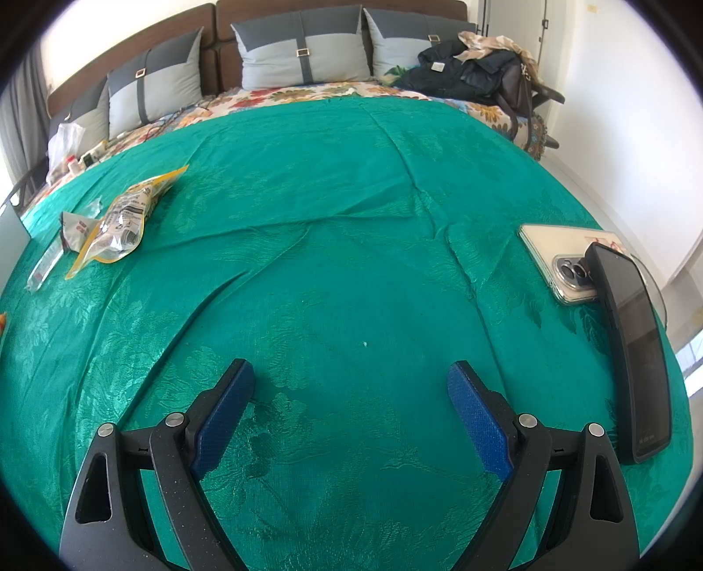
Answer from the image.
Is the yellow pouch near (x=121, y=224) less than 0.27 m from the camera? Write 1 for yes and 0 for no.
1
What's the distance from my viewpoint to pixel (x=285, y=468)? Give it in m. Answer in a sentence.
The estimated depth of pixel (x=285, y=468) from the camera is 0.091 m.
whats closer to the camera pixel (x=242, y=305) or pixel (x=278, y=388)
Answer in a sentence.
Of the two, pixel (x=242, y=305) and pixel (x=278, y=388), the one nearest the camera is pixel (x=278, y=388).
